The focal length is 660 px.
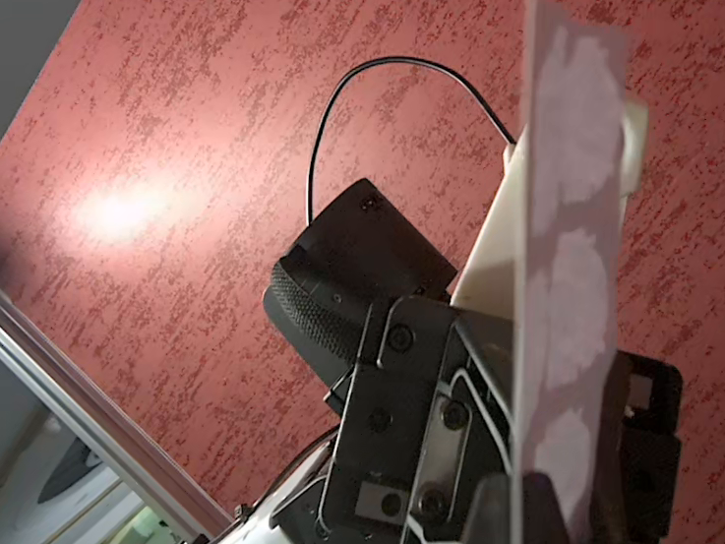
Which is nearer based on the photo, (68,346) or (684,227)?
(684,227)

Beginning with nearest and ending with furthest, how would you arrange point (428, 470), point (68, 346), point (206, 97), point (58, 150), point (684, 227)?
point (428, 470), point (684, 227), point (206, 97), point (58, 150), point (68, 346)

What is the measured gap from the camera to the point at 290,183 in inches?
29.16

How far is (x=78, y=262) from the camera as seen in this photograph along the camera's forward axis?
0.872 meters

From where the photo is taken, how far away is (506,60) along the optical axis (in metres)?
0.618

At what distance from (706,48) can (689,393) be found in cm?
31.8

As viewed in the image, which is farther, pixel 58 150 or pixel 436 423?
pixel 58 150

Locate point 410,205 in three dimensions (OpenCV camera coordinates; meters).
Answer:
(0.054, -0.067, 0.696)

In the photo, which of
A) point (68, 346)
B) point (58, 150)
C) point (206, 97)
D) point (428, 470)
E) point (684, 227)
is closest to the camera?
point (428, 470)

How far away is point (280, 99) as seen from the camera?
0.720 metres

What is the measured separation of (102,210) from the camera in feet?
2.756

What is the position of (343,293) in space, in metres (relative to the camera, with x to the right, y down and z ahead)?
(-0.005, 0.006, 0.278)

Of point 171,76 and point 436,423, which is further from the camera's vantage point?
point 171,76

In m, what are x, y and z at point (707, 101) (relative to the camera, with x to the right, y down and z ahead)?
(0.322, -0.145, 0.556)

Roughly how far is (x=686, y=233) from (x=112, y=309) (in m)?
0.652

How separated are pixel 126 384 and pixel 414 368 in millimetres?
745

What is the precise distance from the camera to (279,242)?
764 mm

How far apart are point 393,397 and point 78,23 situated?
0.726m

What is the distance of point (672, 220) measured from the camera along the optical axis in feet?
1.964

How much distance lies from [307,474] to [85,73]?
61.8 centimetres

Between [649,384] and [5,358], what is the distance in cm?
85.6

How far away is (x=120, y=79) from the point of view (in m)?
0.787

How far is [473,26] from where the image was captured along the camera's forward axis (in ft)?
2.038
